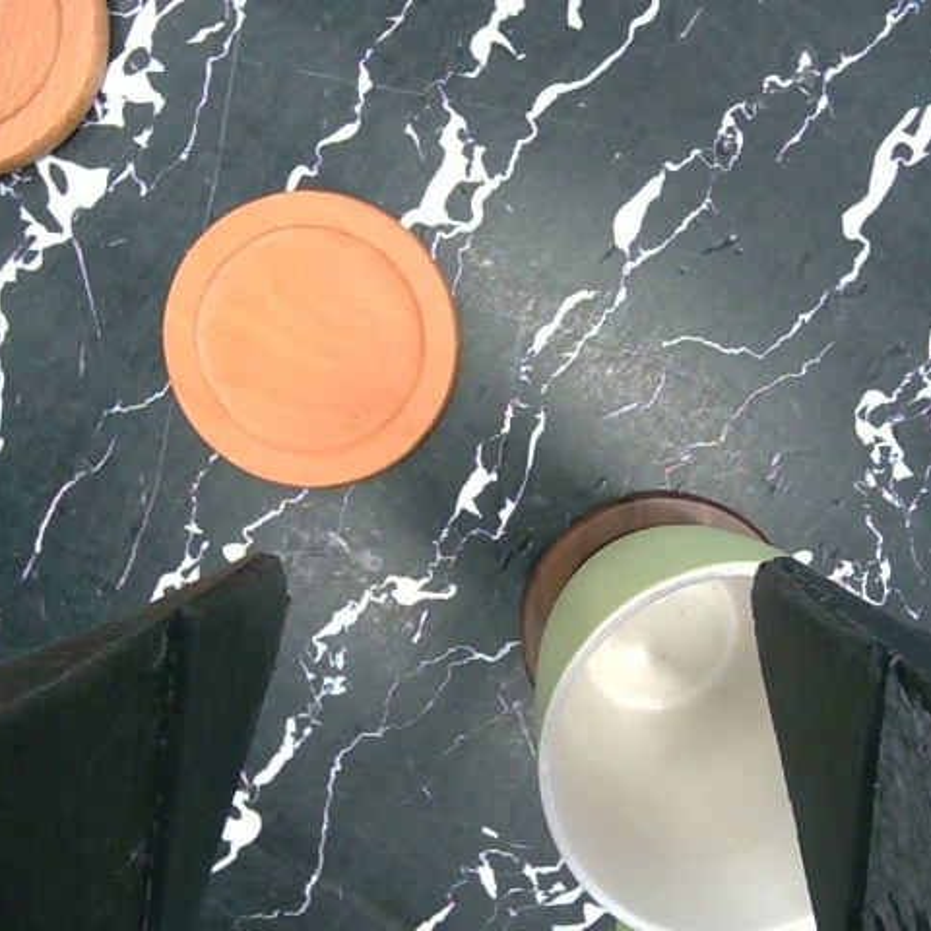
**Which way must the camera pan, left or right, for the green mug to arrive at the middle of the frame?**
Right

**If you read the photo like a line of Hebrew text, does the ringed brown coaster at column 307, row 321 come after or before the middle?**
After

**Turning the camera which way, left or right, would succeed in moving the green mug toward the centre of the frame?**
Right

